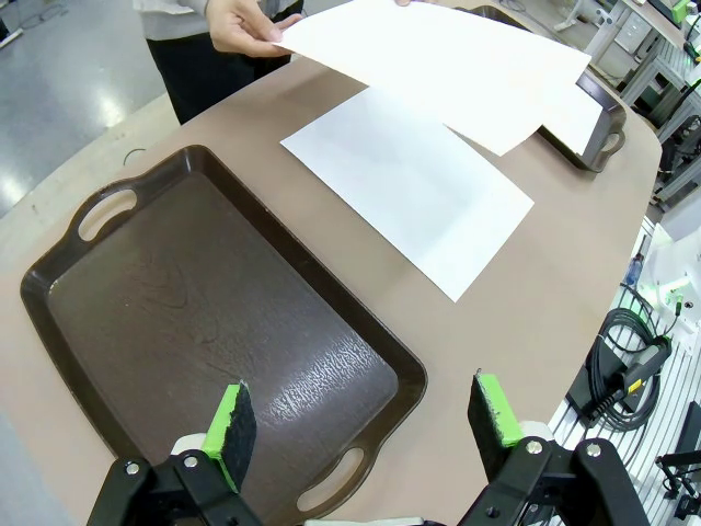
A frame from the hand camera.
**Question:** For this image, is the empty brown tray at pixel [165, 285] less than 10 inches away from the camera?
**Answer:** no

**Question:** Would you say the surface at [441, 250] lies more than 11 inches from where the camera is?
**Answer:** yes

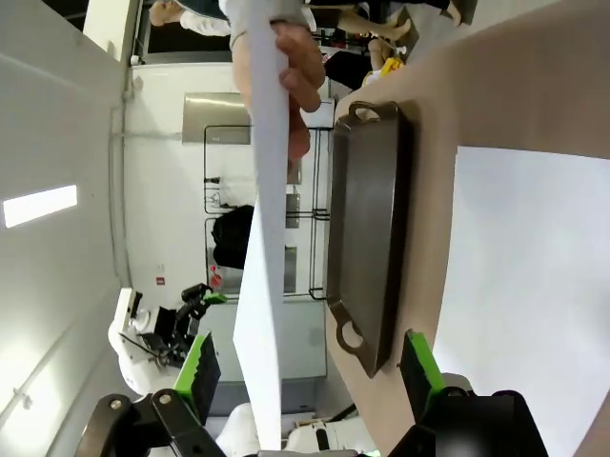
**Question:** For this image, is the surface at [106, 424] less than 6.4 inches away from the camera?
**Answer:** yes

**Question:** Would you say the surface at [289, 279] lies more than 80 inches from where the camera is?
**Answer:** yes

